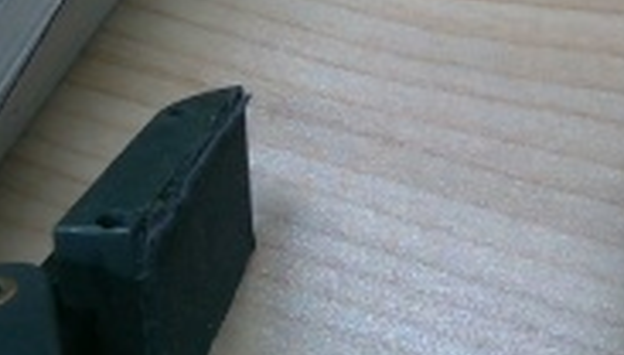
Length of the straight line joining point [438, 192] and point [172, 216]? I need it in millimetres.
Roughly 50 millimetres.
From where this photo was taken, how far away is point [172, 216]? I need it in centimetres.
Roughly 7.0 centimetres.
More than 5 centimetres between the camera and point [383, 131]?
Yes.
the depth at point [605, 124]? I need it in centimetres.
Roughly 11.0 centimetres.
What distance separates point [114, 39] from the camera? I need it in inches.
Roughly 5.0 inches.
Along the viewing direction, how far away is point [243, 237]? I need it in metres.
Roughly 0.104 metres.
